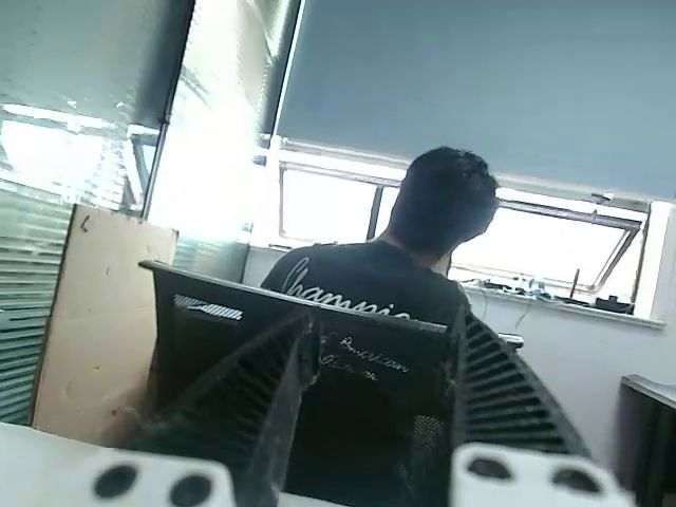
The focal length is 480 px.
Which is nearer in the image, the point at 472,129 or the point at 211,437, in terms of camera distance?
the point at 211,437

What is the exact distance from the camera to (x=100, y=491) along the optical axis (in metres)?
0.07

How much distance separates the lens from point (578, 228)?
2.08 m

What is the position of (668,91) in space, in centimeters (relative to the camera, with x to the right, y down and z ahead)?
(137.4, -63.9, 195.4)

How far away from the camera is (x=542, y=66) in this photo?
2089 mm

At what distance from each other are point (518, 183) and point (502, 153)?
0.483 feet

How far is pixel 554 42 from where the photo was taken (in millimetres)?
2089

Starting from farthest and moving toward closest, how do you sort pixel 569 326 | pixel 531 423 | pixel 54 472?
pixel 569 326
pixel 54 472
pixel 531 423

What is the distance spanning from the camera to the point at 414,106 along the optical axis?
2.20 meters

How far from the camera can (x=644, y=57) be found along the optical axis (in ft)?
6.54

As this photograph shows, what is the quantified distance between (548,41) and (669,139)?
2.113ft

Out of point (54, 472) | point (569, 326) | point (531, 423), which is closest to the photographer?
point (531, 423)

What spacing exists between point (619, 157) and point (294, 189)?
1474 mm

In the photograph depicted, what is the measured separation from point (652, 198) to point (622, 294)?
409 millimetres

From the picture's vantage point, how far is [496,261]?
214.8 cm

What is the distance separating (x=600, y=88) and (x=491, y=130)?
464mm

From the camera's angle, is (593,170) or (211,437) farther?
(593,170)

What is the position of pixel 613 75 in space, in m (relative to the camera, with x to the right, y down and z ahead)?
(1.179, -0.722, 2.015)

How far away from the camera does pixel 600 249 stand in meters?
2.04

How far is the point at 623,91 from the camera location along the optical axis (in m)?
2.00

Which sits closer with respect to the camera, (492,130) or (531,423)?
(531,423)

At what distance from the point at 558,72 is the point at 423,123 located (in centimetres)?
60.1

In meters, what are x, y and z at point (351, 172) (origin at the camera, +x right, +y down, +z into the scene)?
(0.094, -0.377, 2.408)
